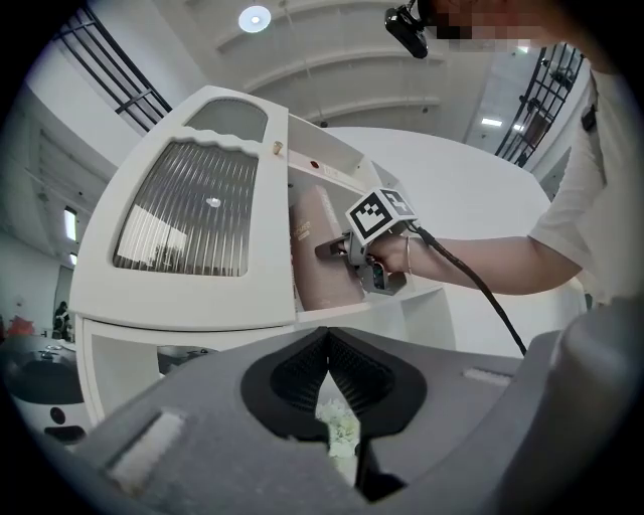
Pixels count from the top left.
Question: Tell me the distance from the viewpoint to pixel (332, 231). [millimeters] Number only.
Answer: 316

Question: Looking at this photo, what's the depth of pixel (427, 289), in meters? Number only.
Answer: 0.463

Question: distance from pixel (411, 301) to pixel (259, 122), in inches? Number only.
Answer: 36.6

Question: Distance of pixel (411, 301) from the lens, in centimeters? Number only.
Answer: 69.1

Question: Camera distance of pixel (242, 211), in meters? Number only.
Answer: 0.206

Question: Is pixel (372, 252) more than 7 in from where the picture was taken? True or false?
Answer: true

